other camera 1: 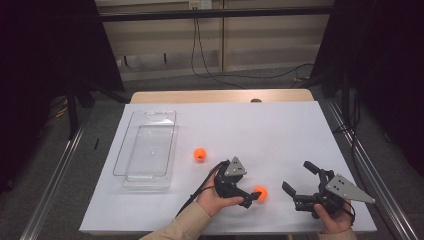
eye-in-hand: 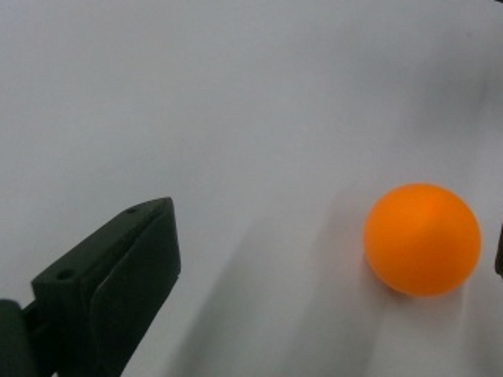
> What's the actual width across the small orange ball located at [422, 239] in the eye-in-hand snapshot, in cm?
Something like 3.8 cm.
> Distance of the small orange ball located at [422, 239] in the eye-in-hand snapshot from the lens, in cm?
I'd say 10.8 cm.
